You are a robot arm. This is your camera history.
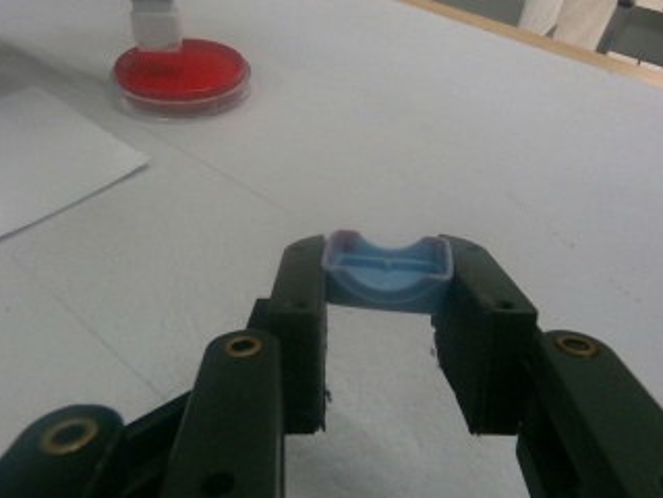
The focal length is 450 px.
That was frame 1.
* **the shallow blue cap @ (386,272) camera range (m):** 0.080
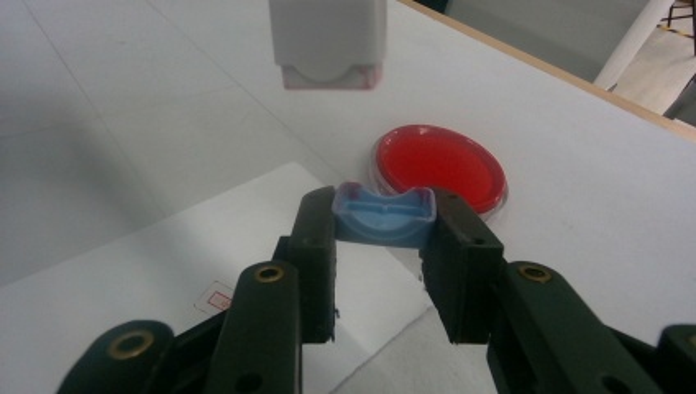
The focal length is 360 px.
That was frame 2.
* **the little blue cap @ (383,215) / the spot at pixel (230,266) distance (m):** 0.095
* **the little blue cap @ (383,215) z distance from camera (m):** 0.081
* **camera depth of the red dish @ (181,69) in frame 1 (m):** 0.268
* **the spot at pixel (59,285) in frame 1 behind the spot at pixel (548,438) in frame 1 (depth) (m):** 0.108
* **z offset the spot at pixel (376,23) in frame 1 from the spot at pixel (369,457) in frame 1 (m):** 0.243
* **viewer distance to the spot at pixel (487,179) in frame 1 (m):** 0.235
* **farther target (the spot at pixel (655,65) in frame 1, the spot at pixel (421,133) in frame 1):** spot at pixel (655,65) in frame 1
